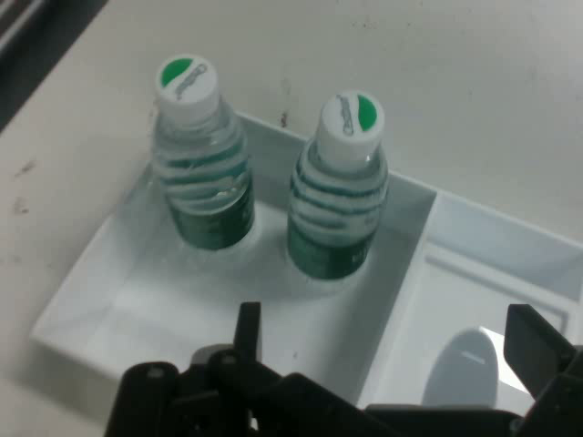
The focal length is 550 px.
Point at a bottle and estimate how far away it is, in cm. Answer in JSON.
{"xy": [339, 184], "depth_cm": 29.1}
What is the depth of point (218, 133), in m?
0.296
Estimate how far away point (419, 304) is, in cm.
40.7
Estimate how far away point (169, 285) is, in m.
0.414
